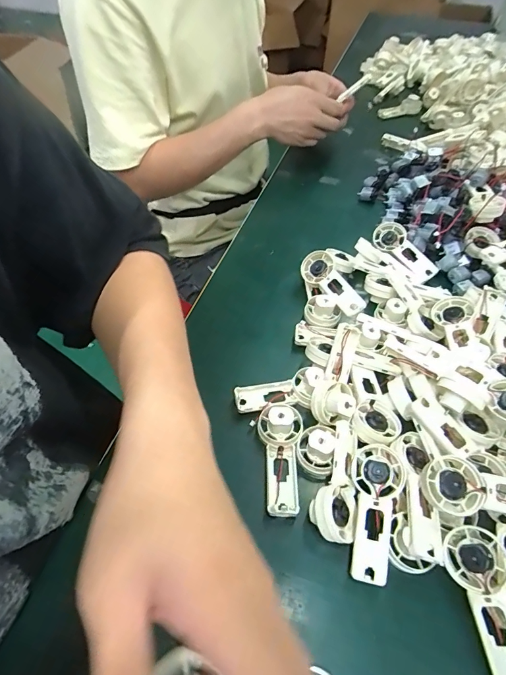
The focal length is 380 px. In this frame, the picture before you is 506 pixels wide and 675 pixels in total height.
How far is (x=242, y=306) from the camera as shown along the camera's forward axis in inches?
16.84

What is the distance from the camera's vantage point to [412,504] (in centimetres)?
28.0

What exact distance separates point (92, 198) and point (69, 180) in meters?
0.023

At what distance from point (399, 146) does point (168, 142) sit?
15.11 inches

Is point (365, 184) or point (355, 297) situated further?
point (365, 184)

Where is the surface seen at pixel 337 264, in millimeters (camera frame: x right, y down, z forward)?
(97, -85, 444)

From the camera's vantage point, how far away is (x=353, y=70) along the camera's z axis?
1.104 m

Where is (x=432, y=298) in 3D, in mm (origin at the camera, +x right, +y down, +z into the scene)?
(193, -42, 412)

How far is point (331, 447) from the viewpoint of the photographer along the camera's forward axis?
305 mm

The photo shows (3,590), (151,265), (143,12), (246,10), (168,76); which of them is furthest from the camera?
(246,10)

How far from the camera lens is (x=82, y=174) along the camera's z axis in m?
0.288

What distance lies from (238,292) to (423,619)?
330mm

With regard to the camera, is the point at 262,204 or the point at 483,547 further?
the point at 262,204

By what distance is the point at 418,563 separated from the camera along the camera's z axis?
271mm

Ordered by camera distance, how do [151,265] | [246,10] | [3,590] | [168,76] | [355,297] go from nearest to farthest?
1. [3,590]
2. [151,265]
3. [355,297]
4. [168,76]
5. [246,10]

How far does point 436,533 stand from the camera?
0.874 feet

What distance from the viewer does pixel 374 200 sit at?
56.6cm

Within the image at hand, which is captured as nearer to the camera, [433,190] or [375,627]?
[375,627]

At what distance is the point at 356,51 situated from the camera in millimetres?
1032

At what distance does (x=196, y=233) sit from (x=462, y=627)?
66.7cm

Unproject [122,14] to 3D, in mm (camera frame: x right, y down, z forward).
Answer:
(-163, -402, 477)

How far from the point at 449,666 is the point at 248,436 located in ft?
0.665

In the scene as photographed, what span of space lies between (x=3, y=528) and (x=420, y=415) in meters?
0.299
